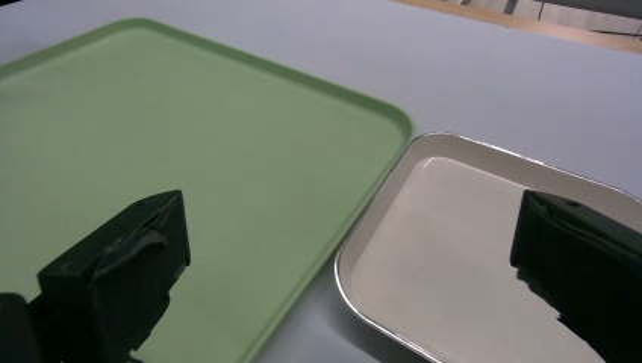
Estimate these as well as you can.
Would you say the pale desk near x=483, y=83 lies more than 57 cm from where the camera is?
no

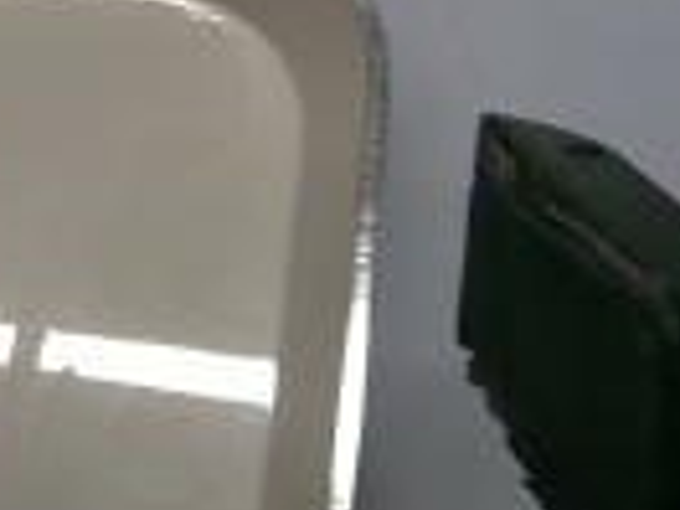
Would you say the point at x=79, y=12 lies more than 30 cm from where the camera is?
no

